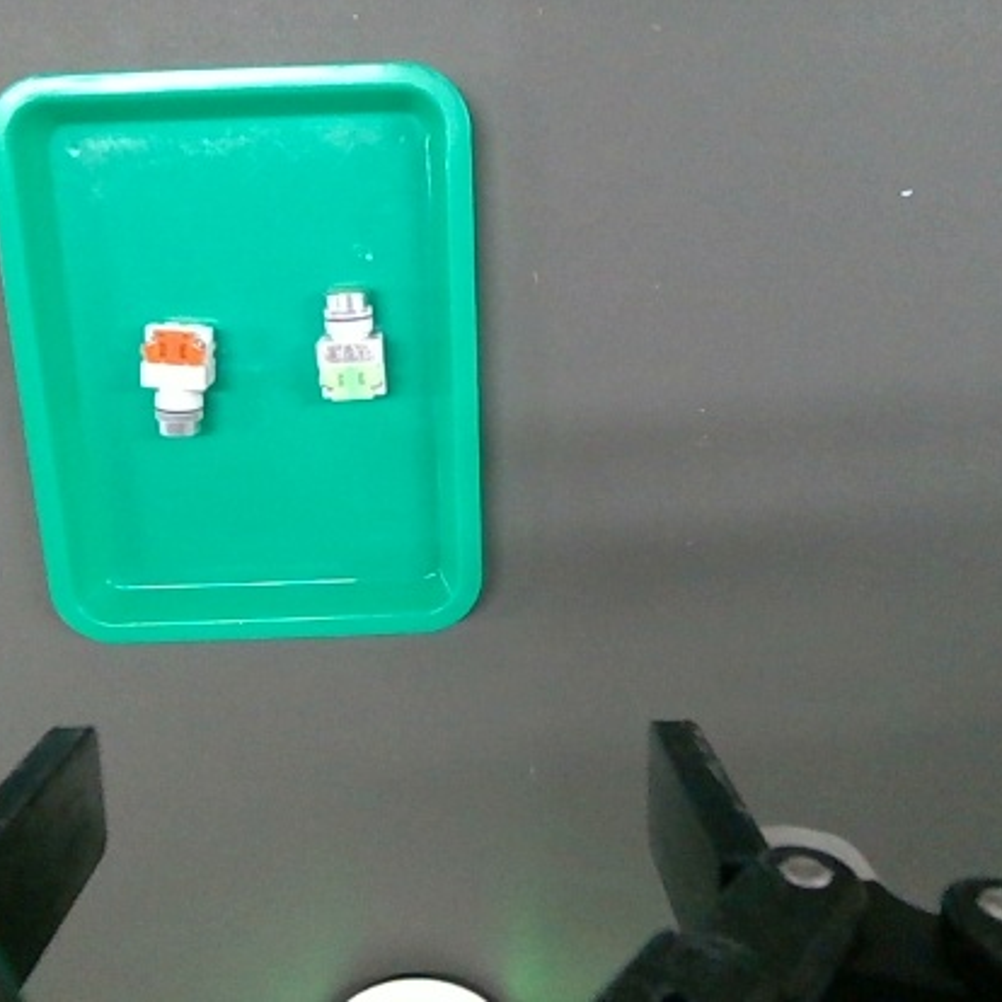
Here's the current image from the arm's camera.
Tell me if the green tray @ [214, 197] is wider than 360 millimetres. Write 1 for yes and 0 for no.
0
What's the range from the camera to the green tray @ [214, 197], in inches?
21.3
